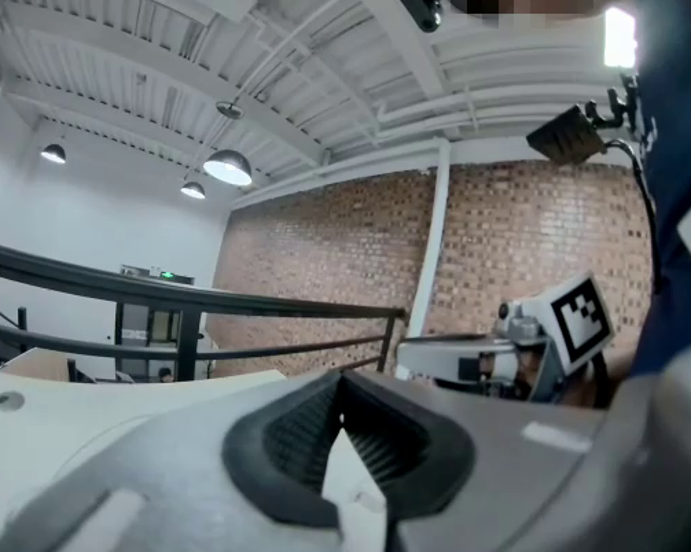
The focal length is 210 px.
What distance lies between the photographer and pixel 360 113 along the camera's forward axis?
1834 millimetres

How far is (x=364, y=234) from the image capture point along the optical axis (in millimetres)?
2117

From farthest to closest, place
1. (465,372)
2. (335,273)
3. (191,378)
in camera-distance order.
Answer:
(335,273) > (191,378) > (465,372)

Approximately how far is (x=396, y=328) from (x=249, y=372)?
2564 millimetres

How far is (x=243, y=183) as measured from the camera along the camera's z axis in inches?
74.69

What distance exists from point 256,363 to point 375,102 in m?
3.669

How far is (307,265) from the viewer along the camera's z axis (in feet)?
8.453

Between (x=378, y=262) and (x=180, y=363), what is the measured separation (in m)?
1.720

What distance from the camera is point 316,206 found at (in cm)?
266.4

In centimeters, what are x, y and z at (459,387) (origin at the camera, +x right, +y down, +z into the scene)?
(10.2, 10.0, 16.2)

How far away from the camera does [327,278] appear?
7.628 feet

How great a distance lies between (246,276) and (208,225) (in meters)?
2.209

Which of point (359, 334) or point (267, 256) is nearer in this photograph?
point (359, 334)

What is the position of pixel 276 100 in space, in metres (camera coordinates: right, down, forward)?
(-0.752, -2.009, 1.838)

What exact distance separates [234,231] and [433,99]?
456.1 centimetres

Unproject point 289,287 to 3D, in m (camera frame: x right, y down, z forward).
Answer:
(-0.758, 0.161, 2.721)

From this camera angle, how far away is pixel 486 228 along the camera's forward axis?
4.565 ft

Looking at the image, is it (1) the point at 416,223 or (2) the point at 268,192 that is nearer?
(1) the point at 416,223

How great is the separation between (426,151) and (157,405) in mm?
2373

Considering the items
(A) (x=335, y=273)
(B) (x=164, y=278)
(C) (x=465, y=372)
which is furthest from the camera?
(B) (x=164, y=278)

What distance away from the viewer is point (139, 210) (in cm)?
312.8

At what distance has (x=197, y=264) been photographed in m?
4.323

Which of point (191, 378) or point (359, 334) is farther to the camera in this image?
point (359, 334)
